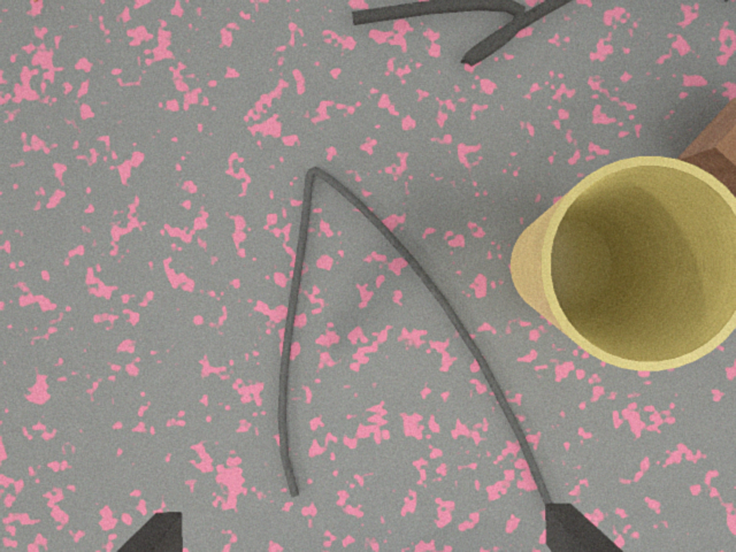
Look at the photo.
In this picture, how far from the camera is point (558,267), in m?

About 0.241 metres

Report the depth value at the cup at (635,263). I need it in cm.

About 22.3 centimetres

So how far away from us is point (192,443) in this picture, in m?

About 0.248 metres

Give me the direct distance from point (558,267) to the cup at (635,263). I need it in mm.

About 32 millimetres

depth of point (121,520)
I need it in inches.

About 9.8 inches

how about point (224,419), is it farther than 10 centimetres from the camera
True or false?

True

